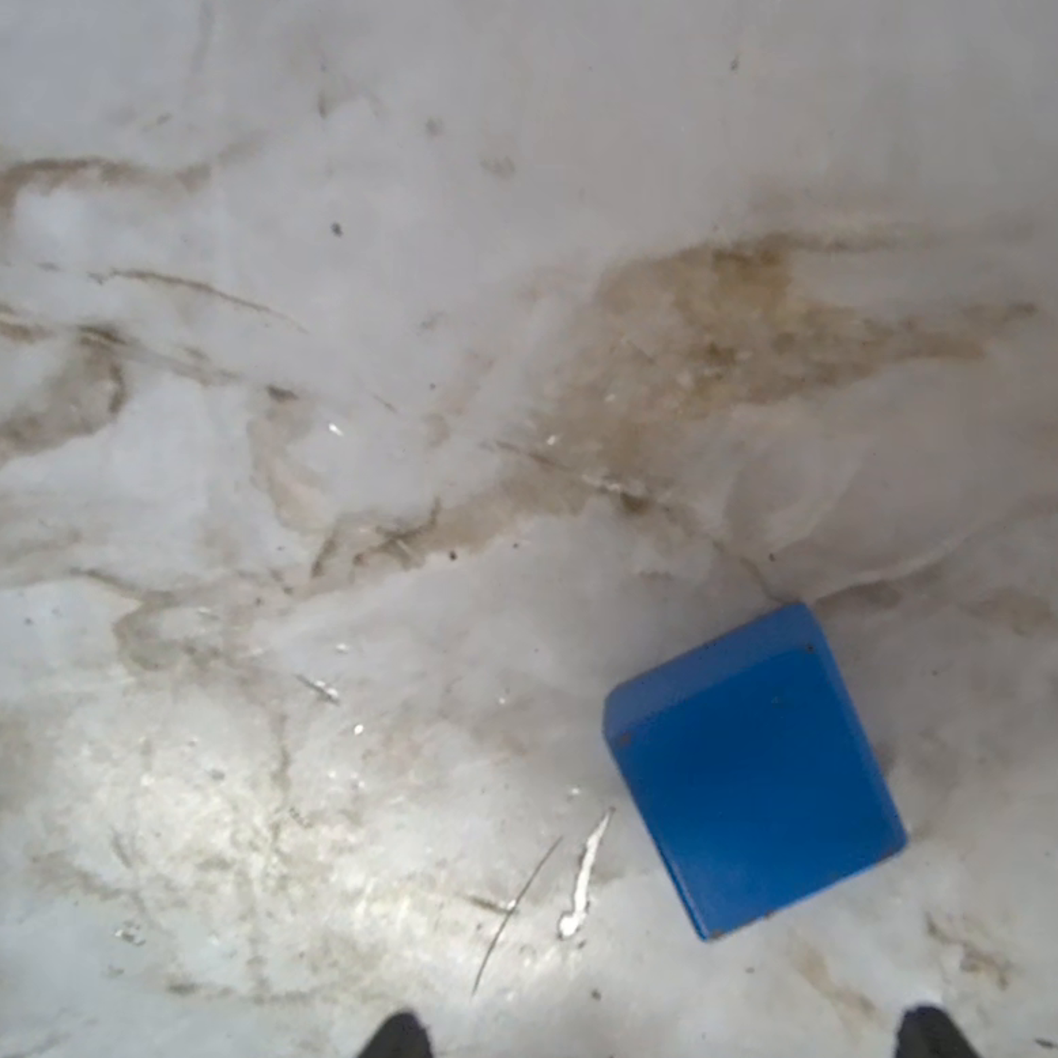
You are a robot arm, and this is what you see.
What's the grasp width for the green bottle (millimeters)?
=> I can't see the green bottle here.
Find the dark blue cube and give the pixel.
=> (751, 767)
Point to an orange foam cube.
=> The camera can't see the orange foam cube from here.
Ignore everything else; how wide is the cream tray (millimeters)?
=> This photo doesn't show any cream tray.
